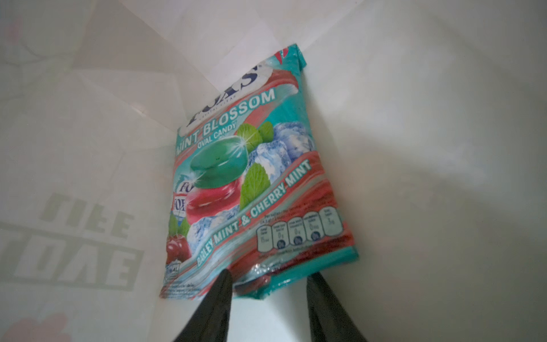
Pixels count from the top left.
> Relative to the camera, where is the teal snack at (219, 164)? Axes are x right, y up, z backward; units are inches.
(-1.3, 0.1, -5.2)
